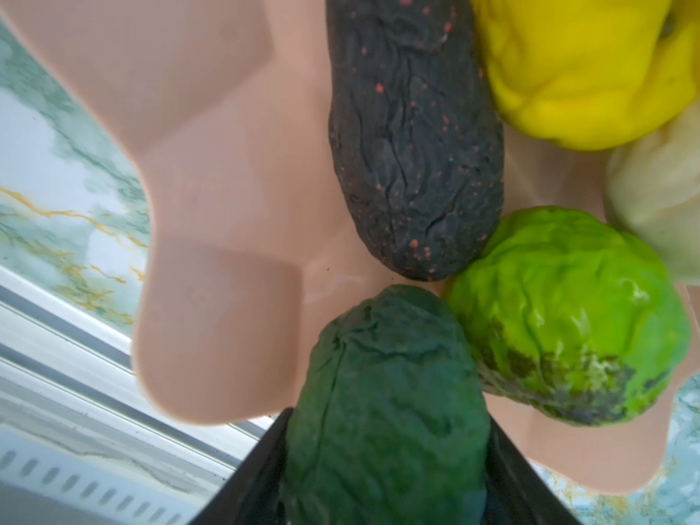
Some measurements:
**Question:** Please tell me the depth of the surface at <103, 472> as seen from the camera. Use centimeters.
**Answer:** Around 19.7 cm

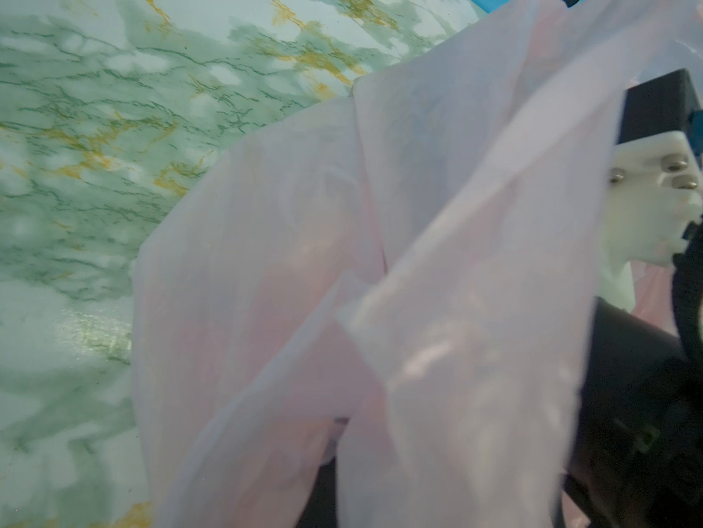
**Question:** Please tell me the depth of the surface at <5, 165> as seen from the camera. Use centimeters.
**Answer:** Around 13.2 cm

